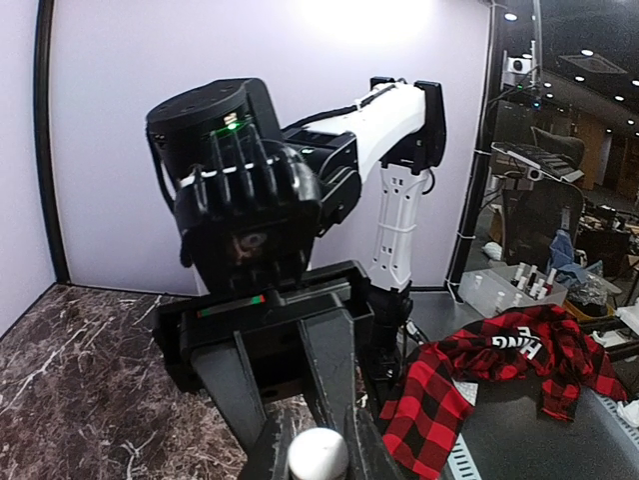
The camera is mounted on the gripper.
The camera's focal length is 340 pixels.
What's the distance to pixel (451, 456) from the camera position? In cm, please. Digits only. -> 38.4
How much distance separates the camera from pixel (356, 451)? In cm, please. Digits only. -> 6.9
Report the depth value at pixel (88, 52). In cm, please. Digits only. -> 56.0
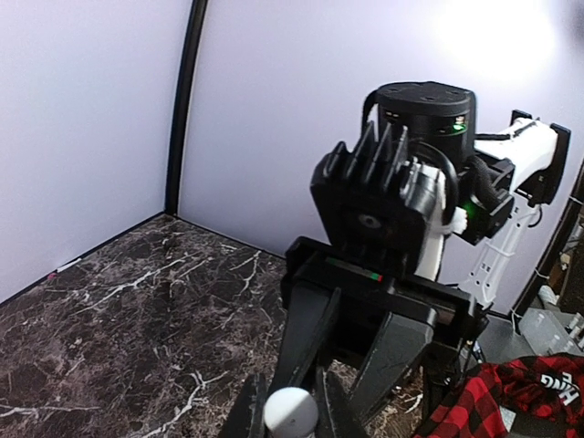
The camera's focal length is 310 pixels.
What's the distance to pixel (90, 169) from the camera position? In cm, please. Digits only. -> 57.0
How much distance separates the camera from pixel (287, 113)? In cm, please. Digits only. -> 69.9
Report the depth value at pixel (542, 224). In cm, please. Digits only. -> 57.3
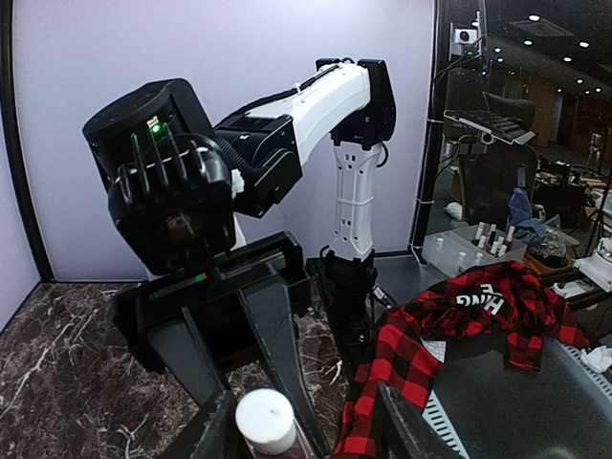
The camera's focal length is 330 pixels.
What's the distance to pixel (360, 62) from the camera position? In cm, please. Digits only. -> 36.7
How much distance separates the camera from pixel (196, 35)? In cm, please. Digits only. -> 56.3
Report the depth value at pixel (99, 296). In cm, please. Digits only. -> 63.9
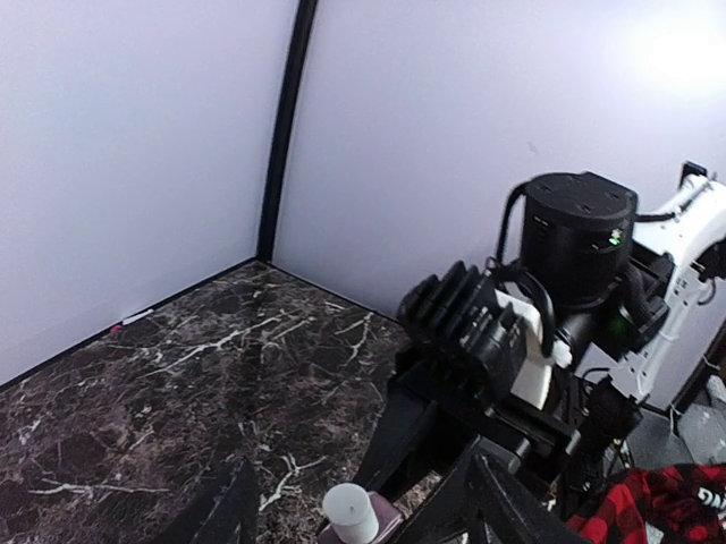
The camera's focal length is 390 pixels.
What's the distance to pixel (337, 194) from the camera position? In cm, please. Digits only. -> 82.0
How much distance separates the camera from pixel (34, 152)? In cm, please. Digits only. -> 36.2
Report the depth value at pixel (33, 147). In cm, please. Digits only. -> 35.9
